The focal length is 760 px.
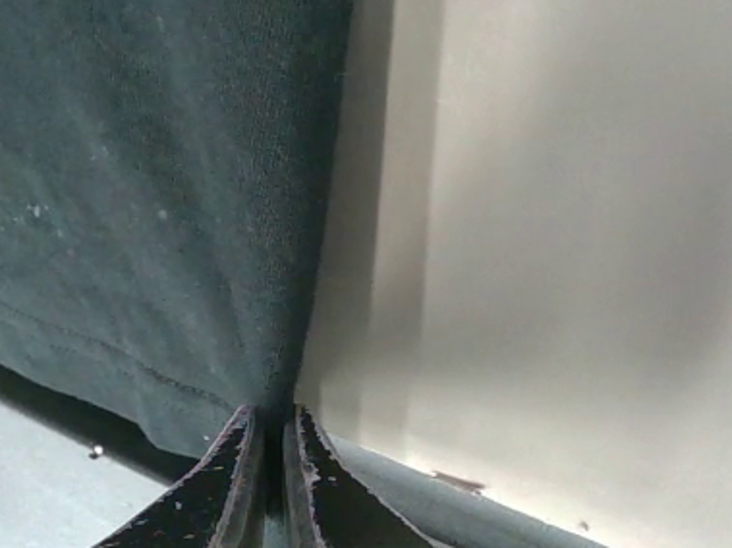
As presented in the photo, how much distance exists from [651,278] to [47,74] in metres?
0.114

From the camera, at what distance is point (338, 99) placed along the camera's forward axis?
0.389ft

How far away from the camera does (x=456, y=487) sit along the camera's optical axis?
145 mm

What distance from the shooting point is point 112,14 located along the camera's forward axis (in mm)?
131

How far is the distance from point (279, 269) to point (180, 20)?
0.044m

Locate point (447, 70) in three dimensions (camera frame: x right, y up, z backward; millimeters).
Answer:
(11, 28, -109)

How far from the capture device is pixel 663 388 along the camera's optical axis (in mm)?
116

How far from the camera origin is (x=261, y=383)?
14.6cm

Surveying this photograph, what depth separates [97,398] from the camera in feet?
0.613

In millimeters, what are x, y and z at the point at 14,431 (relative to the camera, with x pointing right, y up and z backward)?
(-108, -48, -222)

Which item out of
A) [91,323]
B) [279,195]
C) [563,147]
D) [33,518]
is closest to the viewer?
[563,147]

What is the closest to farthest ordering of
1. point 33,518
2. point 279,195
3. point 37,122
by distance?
1. point 279,195
2. point 37,122
3. point 33,518

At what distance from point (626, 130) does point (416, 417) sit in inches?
2.55

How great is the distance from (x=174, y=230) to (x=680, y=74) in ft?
0.295

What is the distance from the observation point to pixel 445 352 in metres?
0.132

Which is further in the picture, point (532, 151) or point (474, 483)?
point (474, 483)

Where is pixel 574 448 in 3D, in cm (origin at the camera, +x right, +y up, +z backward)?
(3.4, -2.9, -12.8)

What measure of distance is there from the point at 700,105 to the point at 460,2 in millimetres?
33

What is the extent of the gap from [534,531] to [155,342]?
87 millimetres

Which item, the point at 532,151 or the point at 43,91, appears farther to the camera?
the point at 43,91

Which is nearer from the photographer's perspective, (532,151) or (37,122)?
(532,151)

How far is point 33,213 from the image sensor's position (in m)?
0.163

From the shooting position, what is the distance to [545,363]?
0.404 feet
